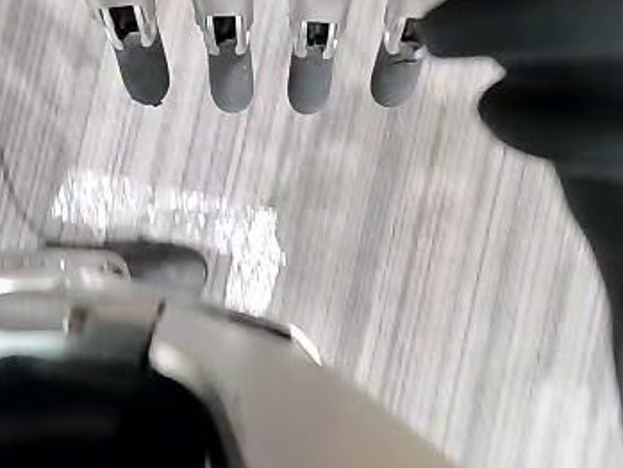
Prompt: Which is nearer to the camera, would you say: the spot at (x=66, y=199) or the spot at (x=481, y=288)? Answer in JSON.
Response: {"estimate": "spot at (x=66, y=199)"}

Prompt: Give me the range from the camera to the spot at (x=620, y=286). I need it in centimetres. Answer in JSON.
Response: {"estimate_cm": 6.8}

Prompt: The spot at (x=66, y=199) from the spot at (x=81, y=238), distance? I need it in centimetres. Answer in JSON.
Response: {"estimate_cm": 4.4}

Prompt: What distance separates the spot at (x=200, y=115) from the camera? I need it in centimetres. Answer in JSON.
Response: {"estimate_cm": 58.0}

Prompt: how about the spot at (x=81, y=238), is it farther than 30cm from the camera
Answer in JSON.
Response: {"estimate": true}

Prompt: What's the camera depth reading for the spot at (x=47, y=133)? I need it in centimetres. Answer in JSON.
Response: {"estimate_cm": 53.5}

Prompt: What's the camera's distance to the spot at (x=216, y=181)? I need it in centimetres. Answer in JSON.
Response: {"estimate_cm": 59.1}

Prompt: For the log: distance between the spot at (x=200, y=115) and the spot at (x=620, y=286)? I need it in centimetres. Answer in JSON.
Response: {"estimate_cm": 55.3}

